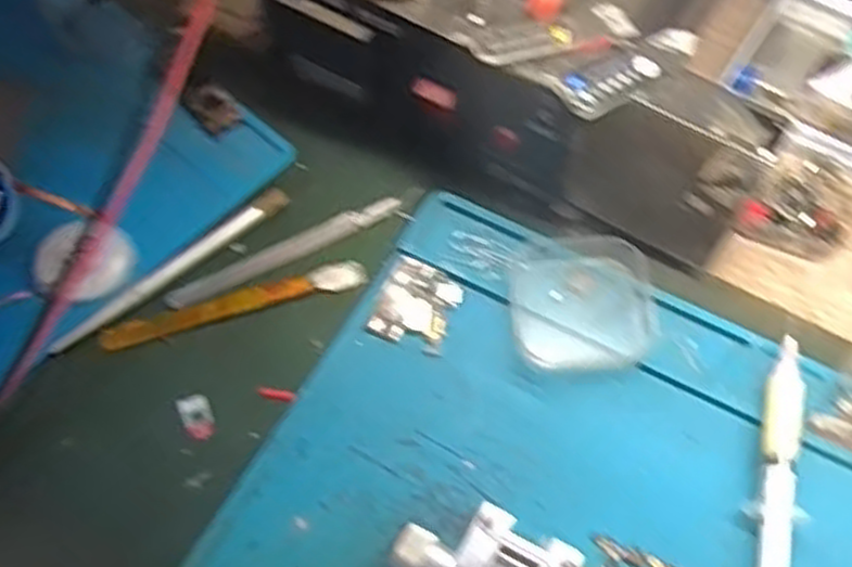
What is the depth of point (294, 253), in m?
0.41
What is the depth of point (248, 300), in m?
0.39
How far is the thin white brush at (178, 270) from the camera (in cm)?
39.7
